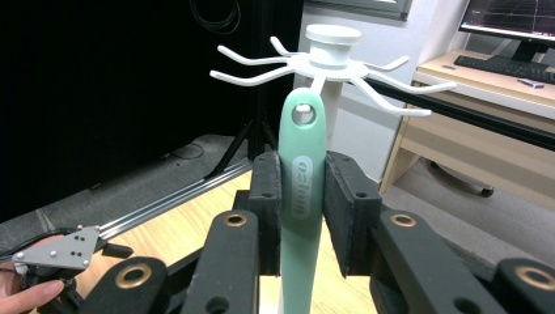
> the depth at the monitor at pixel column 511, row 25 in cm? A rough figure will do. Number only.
131
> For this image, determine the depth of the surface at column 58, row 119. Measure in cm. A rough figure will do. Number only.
118
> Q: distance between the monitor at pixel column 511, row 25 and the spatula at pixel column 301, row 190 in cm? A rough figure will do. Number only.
173
